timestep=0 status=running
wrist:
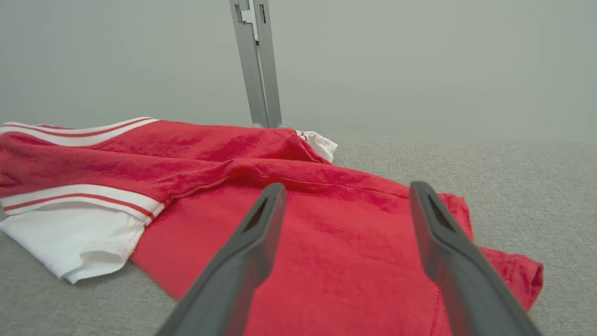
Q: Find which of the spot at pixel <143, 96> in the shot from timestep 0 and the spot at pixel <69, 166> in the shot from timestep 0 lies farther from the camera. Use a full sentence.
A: For the spot at pixel <143, 96> in the shot from timestep 0 versus the spot at pixel <69, 166> in the shot from timestep 0, the deeper object is the spot at pixel <143, 96> in the shot from timestep 0.
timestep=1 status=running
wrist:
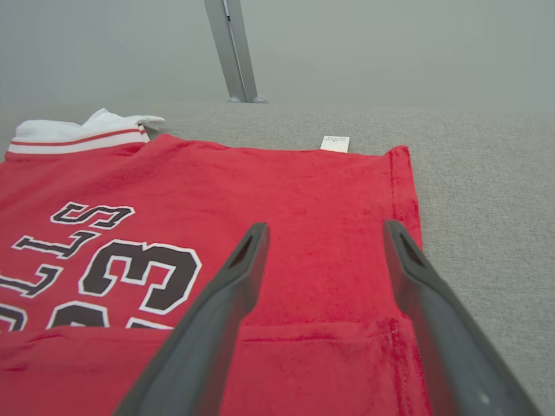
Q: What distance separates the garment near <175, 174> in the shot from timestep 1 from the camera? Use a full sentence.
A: Looking through the camera, the garment near <175, 174> in the shot from timestep 1 is about 26.4 cm away.
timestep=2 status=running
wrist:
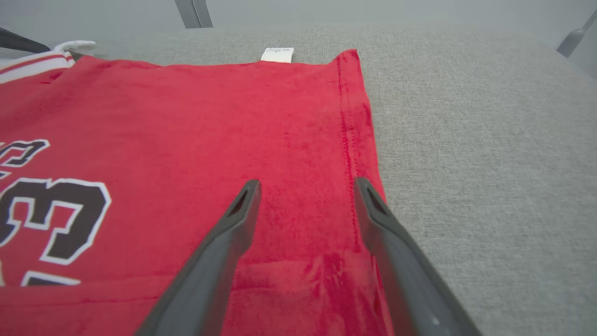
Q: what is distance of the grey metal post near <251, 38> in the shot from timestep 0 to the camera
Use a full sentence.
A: Along the camera's viewing axis, the grey metal post near <251, 38> in the shot from timestep 0 is 67.6 cm out.
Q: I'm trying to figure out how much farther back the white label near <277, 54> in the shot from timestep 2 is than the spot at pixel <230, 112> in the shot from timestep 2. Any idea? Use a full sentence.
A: The additional distance from the camera to the white label near <277, 54> in the shot from timestep 2, beyond the spot at pixel <230, 112> in the shot from timestep 2, is 4.2 cm.
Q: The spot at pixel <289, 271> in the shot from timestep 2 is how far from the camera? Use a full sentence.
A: Relative to the camera, the spot at pixel <289, 271> in the shot from timestep 2 sits at a depth of 10.0 cm.
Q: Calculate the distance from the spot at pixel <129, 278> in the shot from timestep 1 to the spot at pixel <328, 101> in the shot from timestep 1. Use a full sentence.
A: Measured point to point, the spot at pixel <129, 278> in the shot from timestep 1 and the spot at pixel <328, 101> in the shot from timestep 1 are 62.0 cm apart.
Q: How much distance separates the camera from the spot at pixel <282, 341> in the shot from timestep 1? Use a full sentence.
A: From the look of it, the spot at pixel <282, 341> in the shot from timestep 1 is 15.3 cm from the camera.
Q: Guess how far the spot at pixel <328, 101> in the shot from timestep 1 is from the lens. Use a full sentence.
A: The depth of the spot at pixel <328, 101> in the shot from timestep 1 is 68.9 cm.
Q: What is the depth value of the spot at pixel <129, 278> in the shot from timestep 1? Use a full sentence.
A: The spot at pixel <129, 278> in the shot from timestep 1 appears at a camera distance of 19.9 cm.
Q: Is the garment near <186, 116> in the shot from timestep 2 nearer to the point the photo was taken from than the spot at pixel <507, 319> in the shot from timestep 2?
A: No.
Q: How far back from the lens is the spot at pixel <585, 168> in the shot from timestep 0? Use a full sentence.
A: From where the picture was taken, the spot at pixel <585, 168> in the shot from timestep 0 is about 30.9 cm away.
